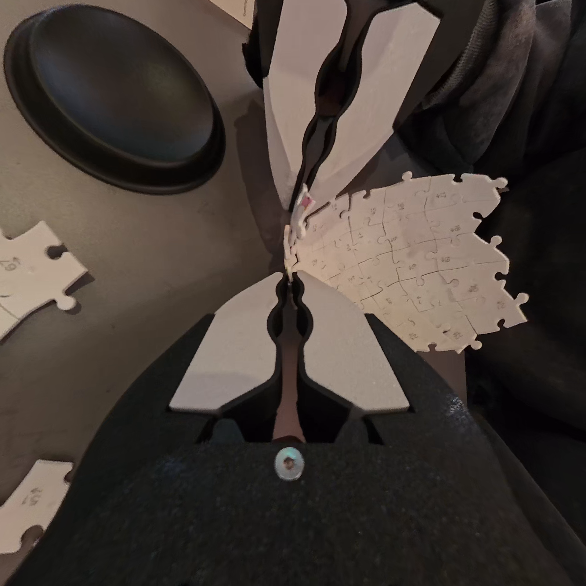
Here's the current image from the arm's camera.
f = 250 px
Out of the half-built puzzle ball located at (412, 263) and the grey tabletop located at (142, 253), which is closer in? grey tabletop
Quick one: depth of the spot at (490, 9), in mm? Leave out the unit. 190
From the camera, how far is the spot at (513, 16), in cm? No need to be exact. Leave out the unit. 19
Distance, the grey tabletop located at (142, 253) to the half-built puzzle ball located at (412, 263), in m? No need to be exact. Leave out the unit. 0.16
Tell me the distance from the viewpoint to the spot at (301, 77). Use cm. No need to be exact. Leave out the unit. 10
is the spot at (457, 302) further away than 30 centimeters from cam nope
